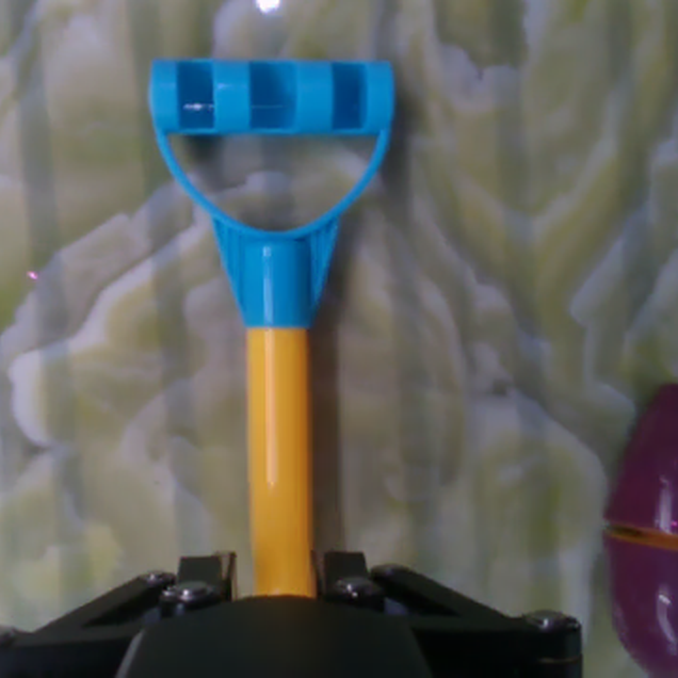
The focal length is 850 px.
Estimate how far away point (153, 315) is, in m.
0.287
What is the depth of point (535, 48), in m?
0.288
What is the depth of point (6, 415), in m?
0.287
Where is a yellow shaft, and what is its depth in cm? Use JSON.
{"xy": [279, 405], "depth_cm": 26.9}
